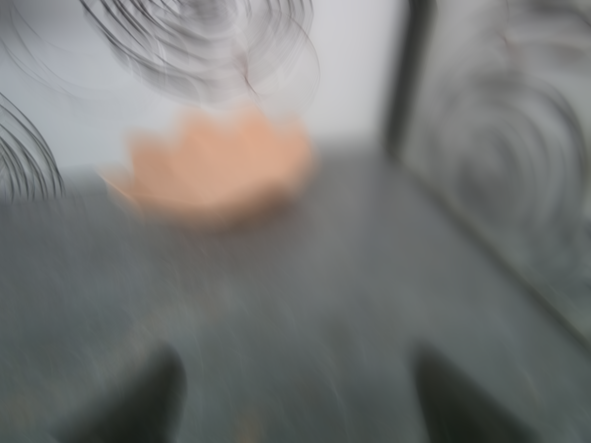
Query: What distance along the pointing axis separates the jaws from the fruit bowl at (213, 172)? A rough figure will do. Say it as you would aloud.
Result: thirty-two centimetres
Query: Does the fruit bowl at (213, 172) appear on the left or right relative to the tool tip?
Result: left
